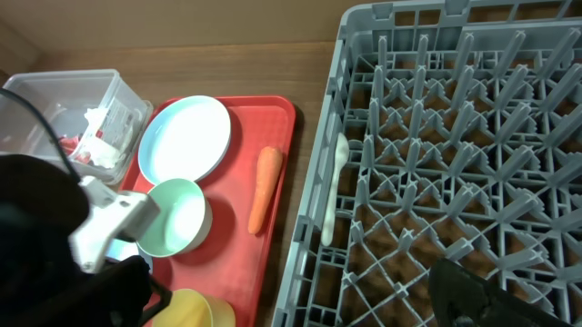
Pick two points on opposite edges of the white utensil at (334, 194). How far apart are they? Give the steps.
Real size ≈ 15.0 cm
Edge pixels: (326, 245), (344, 136)
Apparent size = √((344 - 326)² + (245 - 136)²) = 110 px
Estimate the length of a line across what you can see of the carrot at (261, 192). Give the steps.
Real size ≈ 12.8 cm
Edge pixels: (252, 233), (273, 147)
Apparent size = √((273 - 252)² + (233 - 147)²) = 89 px
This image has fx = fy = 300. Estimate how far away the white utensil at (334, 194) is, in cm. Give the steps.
Distance from the camera = focal length × real size / apparent size = 300 × 15.0 / 110 = 40.9 cm
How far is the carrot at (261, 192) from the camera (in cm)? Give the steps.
Distance from the camera = focal length × real size / apparent size = 300 × 12.8 / 89 = 43.1 cm
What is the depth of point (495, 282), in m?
0.324
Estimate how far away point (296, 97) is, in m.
0.517
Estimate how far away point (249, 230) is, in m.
0.418
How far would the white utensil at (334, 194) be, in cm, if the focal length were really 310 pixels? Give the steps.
Distance from the camera = focal length × real size / apparent size = 310 × 15.0 / 110 = 42.3 cm
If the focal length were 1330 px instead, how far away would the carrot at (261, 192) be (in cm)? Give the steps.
Distance from the camera = focal length × real size / apparent size = 1330 × 12.8 / 89 = 191.3 cm
